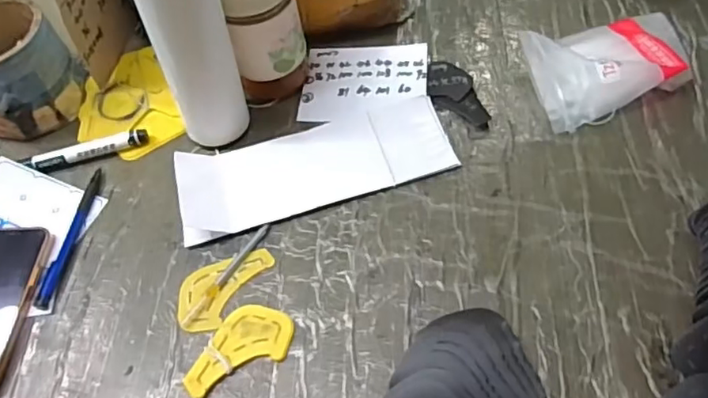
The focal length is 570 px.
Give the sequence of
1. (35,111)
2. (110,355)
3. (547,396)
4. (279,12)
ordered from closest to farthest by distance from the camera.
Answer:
(547,396)
(110,355)
(279,12)
(35,111)

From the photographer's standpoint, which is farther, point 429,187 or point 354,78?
point 354,78

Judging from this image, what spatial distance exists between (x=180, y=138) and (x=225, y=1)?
167mm

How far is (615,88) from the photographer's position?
54.2 cm

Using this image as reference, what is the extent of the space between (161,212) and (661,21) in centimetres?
54.3

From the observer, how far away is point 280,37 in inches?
21.14

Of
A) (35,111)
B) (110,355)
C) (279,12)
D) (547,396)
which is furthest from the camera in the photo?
(35,111)

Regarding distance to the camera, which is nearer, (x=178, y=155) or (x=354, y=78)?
(x=178, y=155)

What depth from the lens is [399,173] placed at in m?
0.532

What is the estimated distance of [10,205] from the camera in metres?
0.553

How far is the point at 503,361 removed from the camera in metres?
0.431

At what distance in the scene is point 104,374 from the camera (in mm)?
462

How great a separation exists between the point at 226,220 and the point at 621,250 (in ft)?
1.115

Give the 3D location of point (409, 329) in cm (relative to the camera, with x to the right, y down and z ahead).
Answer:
(4.4, 10.0, 45.9)

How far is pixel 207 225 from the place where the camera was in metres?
0.517

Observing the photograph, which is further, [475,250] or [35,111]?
[35,111]

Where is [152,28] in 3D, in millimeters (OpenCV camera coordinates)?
(-163, -139, 458)

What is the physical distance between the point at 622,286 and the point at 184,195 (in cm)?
37.9

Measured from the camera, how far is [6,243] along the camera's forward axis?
522 millimetres

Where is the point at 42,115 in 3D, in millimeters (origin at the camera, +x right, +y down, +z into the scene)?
(-316, -87, 586)

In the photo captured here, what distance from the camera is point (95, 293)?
1.651ft

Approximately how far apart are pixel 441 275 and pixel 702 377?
19.6cm

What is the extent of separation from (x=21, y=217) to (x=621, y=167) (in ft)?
1.834
